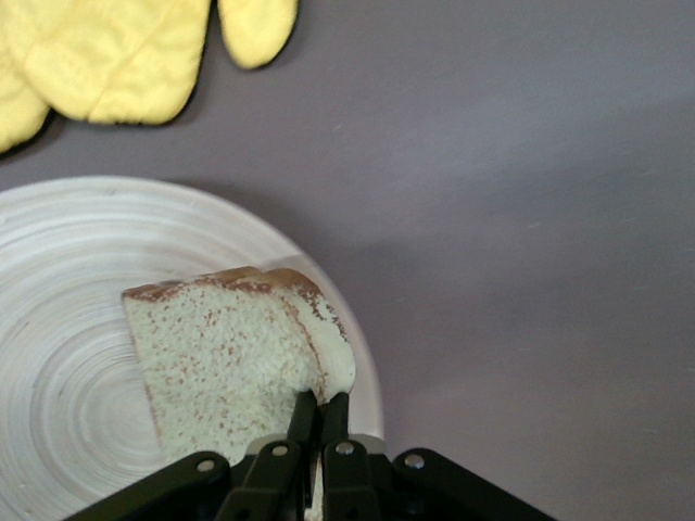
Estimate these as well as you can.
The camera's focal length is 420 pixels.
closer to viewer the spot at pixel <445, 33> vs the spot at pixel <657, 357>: spot at pixel <445, 33>
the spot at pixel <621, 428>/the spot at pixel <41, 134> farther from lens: spot at pixel <621, 428>
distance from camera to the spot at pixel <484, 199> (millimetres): 280
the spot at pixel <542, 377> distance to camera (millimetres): 300
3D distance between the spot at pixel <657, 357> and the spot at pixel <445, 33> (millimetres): 275
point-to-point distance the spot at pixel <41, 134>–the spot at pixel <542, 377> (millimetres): 364
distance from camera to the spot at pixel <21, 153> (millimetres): 251
